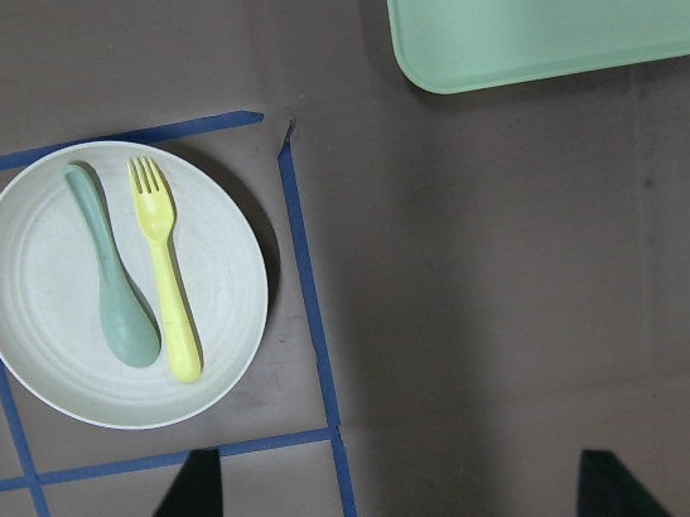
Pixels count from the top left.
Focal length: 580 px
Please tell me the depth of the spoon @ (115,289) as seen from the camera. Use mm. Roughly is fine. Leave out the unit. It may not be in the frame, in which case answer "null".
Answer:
419
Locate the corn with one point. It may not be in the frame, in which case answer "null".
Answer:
null
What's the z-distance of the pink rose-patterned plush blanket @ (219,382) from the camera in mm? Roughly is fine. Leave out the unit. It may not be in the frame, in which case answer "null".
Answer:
null
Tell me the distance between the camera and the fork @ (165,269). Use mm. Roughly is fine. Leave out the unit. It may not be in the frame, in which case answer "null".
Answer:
414
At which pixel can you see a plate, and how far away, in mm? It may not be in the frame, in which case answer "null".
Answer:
(34,289), 425 mm
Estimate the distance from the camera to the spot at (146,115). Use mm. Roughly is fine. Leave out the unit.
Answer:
408
